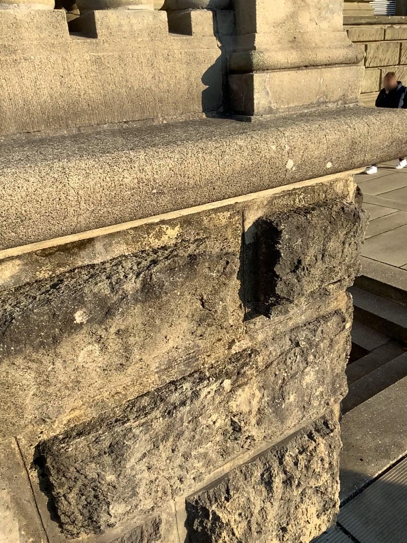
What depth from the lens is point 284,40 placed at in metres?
1.19

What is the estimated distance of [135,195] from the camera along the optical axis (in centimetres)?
92

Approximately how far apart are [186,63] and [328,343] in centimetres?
104

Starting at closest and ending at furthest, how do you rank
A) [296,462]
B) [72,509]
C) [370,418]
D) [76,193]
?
[76,193] < [72,509] < [296,462] < [370,418]

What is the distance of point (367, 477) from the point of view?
2.25 m

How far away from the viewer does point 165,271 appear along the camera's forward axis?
102 cm

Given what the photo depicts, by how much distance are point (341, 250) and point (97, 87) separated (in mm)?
847

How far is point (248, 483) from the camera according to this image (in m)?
1.53

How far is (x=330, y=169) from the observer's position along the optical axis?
1.23m

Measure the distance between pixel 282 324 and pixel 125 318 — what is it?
2.20ft

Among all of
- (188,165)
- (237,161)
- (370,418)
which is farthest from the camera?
(370,418)

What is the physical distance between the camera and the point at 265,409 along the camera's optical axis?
56.0 inches

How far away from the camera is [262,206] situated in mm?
1282

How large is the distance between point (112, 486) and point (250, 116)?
3.42 feet

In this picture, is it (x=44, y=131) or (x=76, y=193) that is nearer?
(x=76, y=193)

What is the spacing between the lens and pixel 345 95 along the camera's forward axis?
1.32 m

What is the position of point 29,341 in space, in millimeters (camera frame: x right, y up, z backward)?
(-333, -146, -868)

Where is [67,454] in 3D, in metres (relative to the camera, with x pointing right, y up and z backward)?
(-0.33, -0.47, -1.12)

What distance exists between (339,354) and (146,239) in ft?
3.03

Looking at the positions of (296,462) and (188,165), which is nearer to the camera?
(188,165)

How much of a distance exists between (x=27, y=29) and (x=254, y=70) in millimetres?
543

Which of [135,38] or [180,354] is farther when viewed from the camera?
[180,354]

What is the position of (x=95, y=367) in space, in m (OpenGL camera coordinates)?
(-0.24, -0.23, -1.01)
